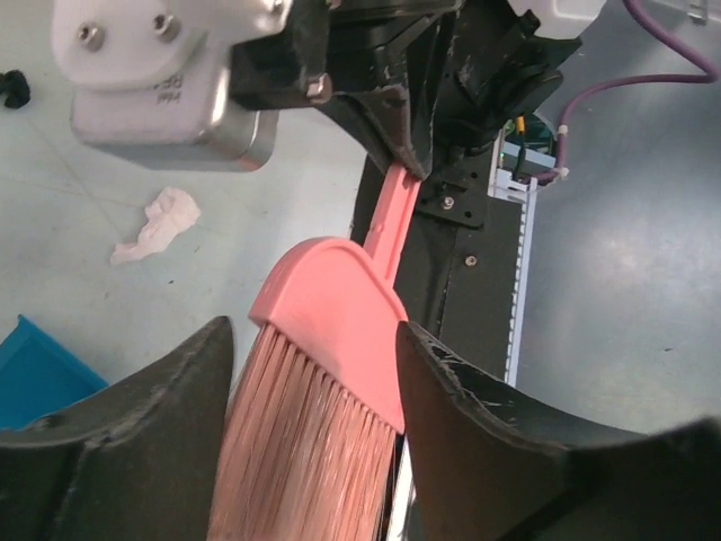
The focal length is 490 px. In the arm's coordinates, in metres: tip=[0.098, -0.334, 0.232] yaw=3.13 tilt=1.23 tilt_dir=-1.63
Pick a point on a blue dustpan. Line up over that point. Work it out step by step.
Blue dustpan: at (34, 380)
Where the gripper would land: (306, 340)
Error right in the image ≈ -0.169 m
Error up in the image ≈ 0.010 m (as if seen from straight overhead; perspective puts the point's pixel below the landing spot)
Image right, in the arm's axes = (cos(yaw), sin(yaw)) = (cos(3.13), sin(3.13)) = (-1.000, 0.012)
Image up, in the arm's axes = (-sin(yaw), cos(yaw)) = (-0.012, -1.000)
Move = error right · image right + error up · image up = -0.169 · (-1.000, 0.012) + 0.010 · (-0.012, -1.000) = (0.169, -0.012) m
Target = tip + move = (0.098, -0.334) + (0.169, -0.012) = (0.267, -0.346) m
Length of the move = √(0.169² + (-0.012)²) = 0.169 m
Lined up to begin with (within 0.02 m)? 0.169 ≥ 0.02, so no
